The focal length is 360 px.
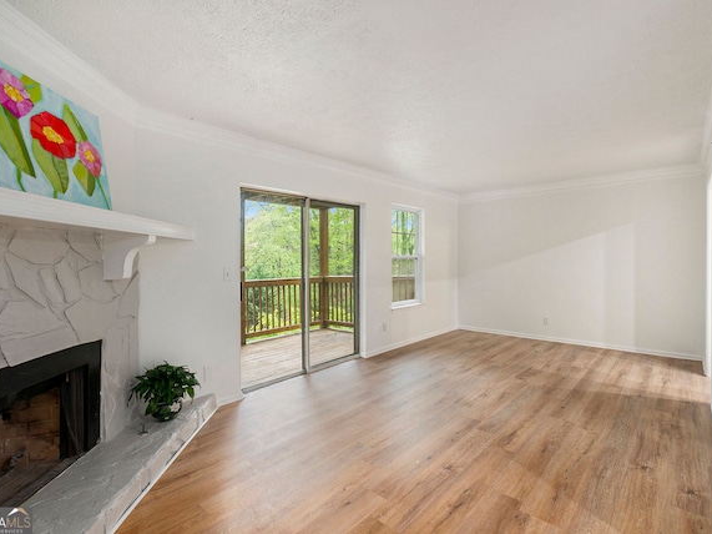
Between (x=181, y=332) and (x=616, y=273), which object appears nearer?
(x=181, y=332)

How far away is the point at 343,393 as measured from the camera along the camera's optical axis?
3370 millimetres

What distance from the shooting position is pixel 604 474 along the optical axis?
2.11 metres

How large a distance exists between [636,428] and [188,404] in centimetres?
340

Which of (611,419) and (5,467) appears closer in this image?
(5,467)

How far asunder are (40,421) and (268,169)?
2498mm

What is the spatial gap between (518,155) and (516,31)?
2.31 meters

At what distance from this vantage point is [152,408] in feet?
7.88

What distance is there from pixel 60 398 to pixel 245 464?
1.12m

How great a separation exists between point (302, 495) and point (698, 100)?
12.0 feet

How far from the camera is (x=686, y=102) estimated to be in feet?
8.56

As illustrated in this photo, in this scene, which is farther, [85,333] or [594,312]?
[594,312]

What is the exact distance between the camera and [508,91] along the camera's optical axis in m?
2.40

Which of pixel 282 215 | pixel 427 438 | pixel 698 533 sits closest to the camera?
pixel 698 533

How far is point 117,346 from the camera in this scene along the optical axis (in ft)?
7.86

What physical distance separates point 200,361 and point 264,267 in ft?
3.80

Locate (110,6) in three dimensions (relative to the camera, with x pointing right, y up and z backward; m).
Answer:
(-1.10, 1.16, -1.59)

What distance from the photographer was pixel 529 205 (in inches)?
220

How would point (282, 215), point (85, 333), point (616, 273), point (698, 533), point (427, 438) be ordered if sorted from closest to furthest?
point (698, 533) < point (85, 333) < point (427, 438) < point (282, 215) < point (616, 273)

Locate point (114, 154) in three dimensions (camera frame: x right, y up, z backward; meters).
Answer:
(-1.64, 0.76, -2.41)

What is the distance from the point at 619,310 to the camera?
4.84 meters

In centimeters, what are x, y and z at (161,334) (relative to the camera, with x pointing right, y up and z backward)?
(-151, -53, -276)

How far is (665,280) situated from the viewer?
14.8 feet
